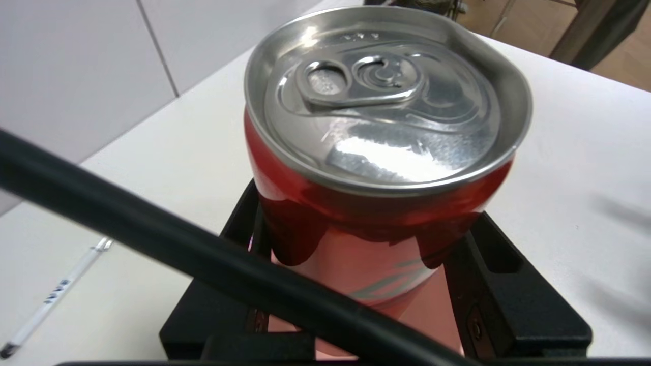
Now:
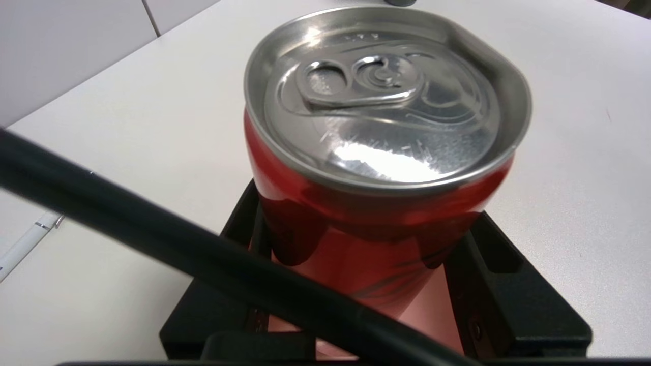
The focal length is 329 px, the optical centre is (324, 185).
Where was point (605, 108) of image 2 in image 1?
[540, 142]
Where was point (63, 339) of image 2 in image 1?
[115, 336]
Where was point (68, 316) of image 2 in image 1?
[118, 318]
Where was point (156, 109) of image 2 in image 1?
[178, 156]
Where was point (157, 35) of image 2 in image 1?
[176, 96]
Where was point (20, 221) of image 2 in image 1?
[77, 248]
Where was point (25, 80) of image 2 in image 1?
[79, 139]
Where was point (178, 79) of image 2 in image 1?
[195, 131]
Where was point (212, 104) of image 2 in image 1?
[222, 151]
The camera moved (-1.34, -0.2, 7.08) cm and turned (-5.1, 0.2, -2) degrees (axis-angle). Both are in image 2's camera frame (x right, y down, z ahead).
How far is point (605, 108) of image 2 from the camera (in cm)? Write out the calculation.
Match in image 1: (540, 142)
Lens distortion: small
With the camera's turn undone = (540, 142) rotated by (5.1, -0.2, 2) degrees = (543, 120)
Parallax in x = 543 - 605 = -62 px
Pixels from centre = 543 - 324 = 219 px
Depth = (focal length × move right - pixels from centre × move ahead) / parallax = (329 × (-1.34) - 219 × 7.08) / (-62) = (-440.86 - 1550.52) / (-62) = -1991.38 / (-62) = 32.1 cm
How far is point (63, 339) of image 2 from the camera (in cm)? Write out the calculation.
Match in image 1: (115, 336)
Lens distortion: small
With the camera's turn undone = (115, 336) rotated by (5.1, -0.2, 2) degrees = (116, 295)
Parallax in x = 116 - 63 = 53 px
Pixels from centre = 116 - 324 = -208 px
Depth = (focal length × move right - pixels from centre × move ahead) / parallax = (329 × (-1.34) - (-208) × 7.08) / 53 = (-440.86 - (-1472.64)) / 53 = 1031.78 / 53 = 19.5 cm
